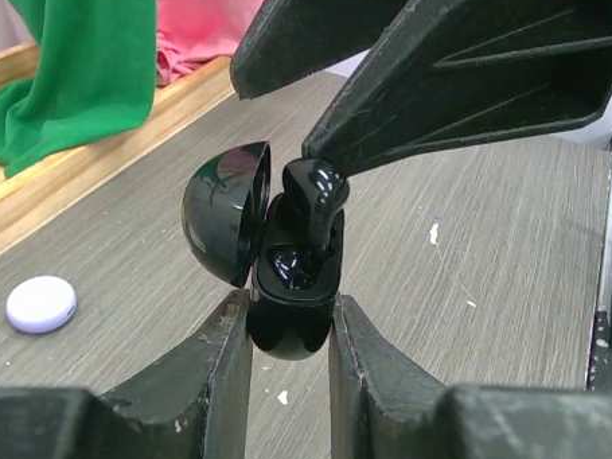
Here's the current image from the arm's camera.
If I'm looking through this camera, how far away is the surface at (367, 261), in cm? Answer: 47.6
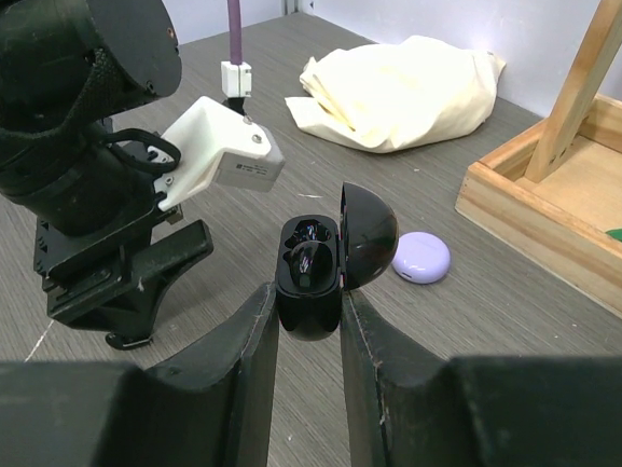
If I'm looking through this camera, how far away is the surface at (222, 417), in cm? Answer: 6.1
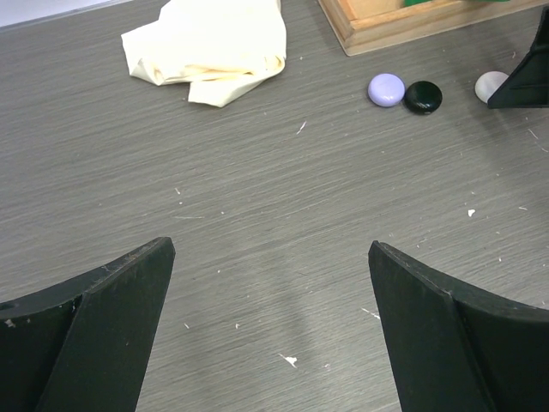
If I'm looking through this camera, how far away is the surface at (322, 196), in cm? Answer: 42.3
